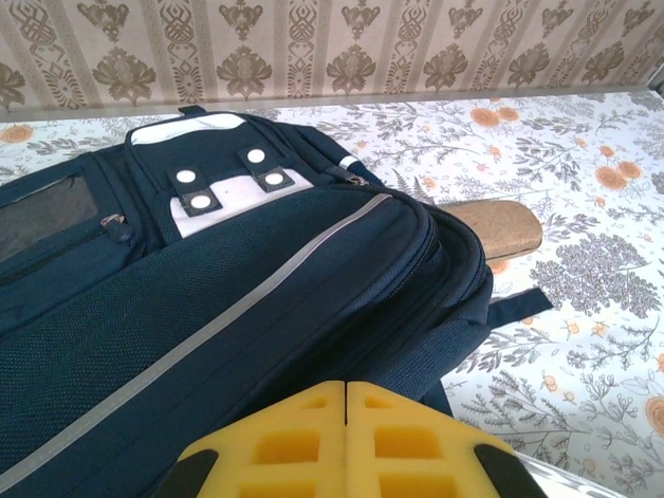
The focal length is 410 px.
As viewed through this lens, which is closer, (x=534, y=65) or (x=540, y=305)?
(x=540, y=305)

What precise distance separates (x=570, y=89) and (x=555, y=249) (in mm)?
366

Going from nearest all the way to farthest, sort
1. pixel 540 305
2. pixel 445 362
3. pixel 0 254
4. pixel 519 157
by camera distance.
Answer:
pixel 445 362
pixel 0 254
pixel 540 305
pixel 519 157

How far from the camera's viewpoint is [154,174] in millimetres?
326

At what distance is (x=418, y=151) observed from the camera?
0.514m

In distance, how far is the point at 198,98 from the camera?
0.540 metres

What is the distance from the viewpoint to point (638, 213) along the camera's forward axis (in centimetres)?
50.0

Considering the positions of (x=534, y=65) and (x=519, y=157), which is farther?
(x=534, y=65)

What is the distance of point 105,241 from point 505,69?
1.951 ft

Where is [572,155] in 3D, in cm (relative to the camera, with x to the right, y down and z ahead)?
(32.5, -12.5, 54.7)

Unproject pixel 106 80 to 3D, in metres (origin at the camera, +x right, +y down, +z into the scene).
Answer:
(-0.270, -0.201, 0.493)

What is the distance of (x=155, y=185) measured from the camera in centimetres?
31.6

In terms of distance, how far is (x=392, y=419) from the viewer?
0.072 metres

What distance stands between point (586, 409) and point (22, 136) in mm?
630

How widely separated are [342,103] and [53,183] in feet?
1.207

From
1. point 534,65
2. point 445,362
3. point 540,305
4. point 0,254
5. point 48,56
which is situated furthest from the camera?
point 534,65

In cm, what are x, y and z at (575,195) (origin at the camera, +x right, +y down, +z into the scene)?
(30.4, -6.7, 50.5)

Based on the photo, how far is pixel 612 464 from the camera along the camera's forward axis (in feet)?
1.088

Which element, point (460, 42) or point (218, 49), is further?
point (460, 42)

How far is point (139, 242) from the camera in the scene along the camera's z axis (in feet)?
0.978

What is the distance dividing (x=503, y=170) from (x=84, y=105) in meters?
0.530

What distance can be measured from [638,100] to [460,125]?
0.332m

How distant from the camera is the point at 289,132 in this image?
0.388 m
